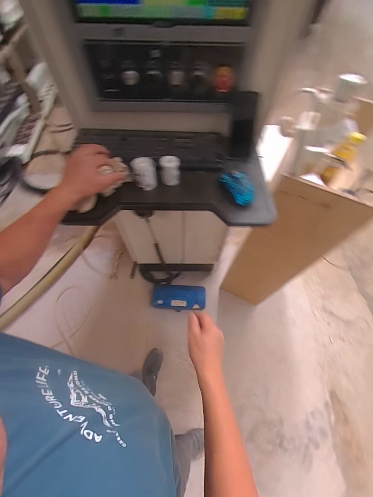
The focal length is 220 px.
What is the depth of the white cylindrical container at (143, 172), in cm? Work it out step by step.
Opposite edges: (144, 157), (144, 190)
True span ≈ 8.7 cm
Span in the image = 190 − 157 = 33 px
Distance from the camera = focal length × true span ÷ span in the image = 220 × 8.7 ÷ 33 = 58.0 cm
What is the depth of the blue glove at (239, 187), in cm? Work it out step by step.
Opposite edges: (225, 172), (250, 206)
True span ≈ 10.8 cm
Span in the image = √((250 − 225)² + (206 − 172)²) = 42 px
Distance from the camera = focal length × true span ÷ span in the image = 220 × 10.8 ÷ 42 = 56.6 cm
